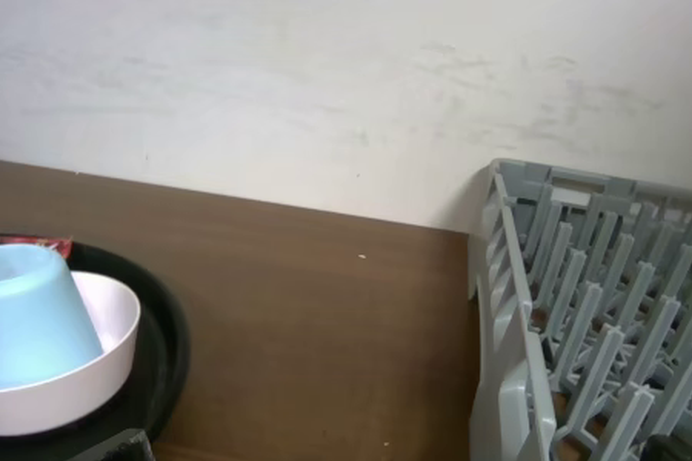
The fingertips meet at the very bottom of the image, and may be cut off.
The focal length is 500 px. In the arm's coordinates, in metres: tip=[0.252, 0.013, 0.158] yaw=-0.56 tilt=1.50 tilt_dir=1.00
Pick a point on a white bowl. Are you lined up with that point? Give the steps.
White bowl: at (71, 391)
Going straight down, the gripper lands: below the image
Offset right in the image ≈ -0.166 m
Offset up in the image ≈ 0.150 m
Image right, in the arm's axes = (cos(yaw), sin(yaw)) = (cos(-0.56), sin(-0.56)) = (0.847, -0.531)
Image up, in the arm's axes = (-sin(yaw), cos(yaw)) = (0.531, 0.847)
Move = offset right × image right + offset up × image up = -0.166 × (0.847, -0.531) + 0.150 × (0.531, 0.847) = (-0.061, 0.215) m
New position = tip + move = (0.252, 0.013) + (-0.061, 0.215) = (0.191, 0.228) m
Length of the move = √((-0.061)² + 0.215²) = 0.223 m
Lined up (within 0.02 m)? 0.223 ≥ 0.02, so no
